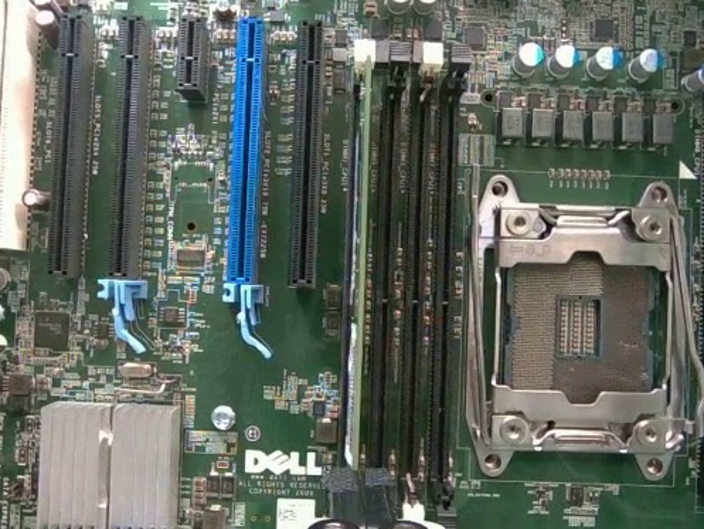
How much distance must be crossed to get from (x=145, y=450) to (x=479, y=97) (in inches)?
6.66

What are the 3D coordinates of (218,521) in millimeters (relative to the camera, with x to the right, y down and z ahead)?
(-46, 89, 190)

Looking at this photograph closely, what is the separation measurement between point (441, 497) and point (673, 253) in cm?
11.7

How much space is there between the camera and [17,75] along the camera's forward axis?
0.19 meters

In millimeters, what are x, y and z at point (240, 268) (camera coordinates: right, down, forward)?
(-38, 1, 189)

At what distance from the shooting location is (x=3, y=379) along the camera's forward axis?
19.0 centimetres

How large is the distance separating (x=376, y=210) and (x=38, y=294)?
0.403 ft

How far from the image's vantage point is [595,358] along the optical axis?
19.5 centimetres

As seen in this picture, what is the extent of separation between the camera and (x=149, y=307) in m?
0.19

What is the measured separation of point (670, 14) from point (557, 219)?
87mm

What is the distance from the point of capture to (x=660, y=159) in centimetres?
20.3

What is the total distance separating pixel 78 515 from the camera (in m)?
0.18

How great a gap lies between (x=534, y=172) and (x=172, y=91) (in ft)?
0.43

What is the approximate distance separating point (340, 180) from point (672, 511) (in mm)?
164

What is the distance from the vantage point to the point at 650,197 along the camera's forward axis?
201 mm

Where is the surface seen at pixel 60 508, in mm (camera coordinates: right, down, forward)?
(-99, 83, 182)

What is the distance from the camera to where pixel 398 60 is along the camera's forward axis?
0.18 meters

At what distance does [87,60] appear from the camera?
0.630ft
